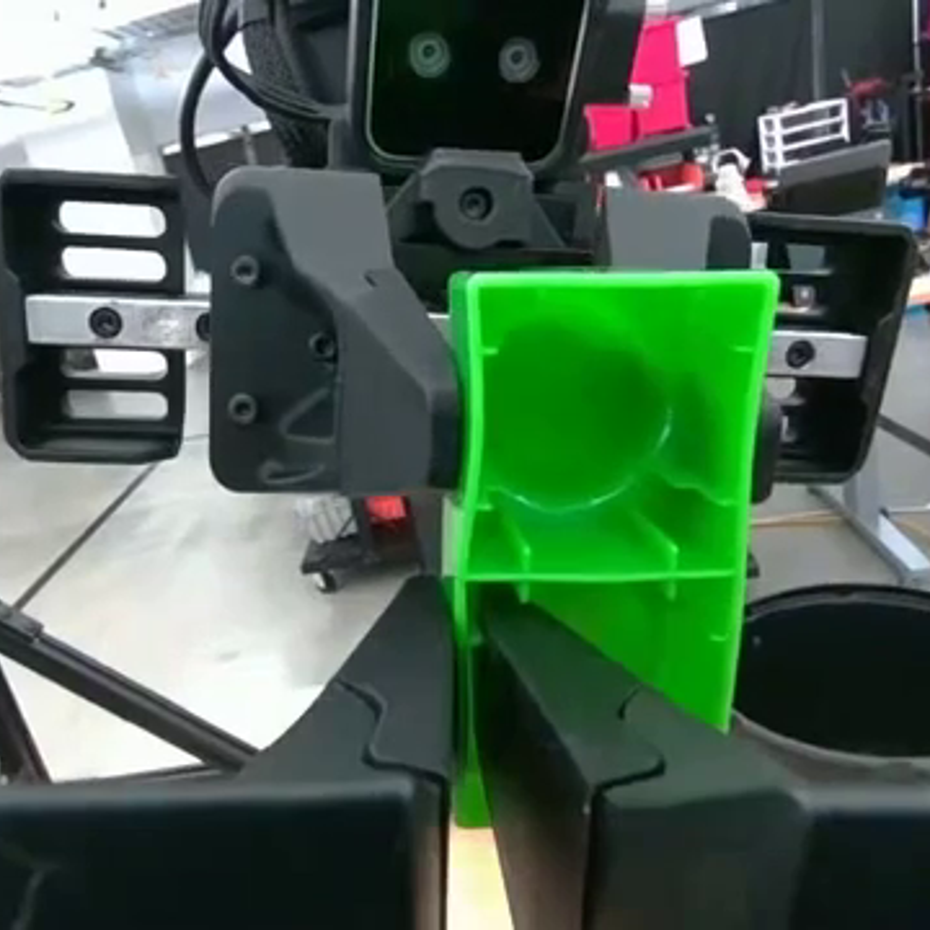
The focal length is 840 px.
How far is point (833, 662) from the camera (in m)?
0.531
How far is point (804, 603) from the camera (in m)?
0.535
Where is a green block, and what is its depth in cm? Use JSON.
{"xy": [613, 360], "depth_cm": 9.2}
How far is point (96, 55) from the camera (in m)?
4.852
